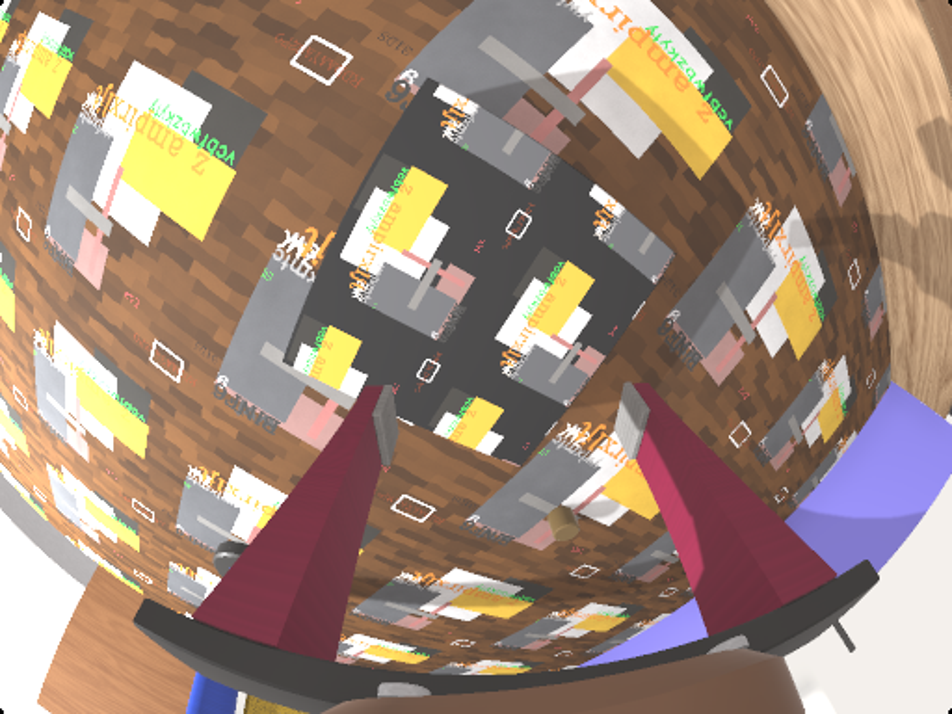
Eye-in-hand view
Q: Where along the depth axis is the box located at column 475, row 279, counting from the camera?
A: 0.168 m
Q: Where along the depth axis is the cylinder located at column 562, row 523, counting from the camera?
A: 0.305 m
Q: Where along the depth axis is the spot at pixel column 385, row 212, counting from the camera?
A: 0.151 m
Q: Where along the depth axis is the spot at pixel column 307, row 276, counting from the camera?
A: 0.212 m
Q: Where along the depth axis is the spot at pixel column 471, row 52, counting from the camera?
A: 0.165 m
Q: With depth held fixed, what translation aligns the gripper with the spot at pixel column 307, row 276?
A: 0.116 m left and 0.015 m up
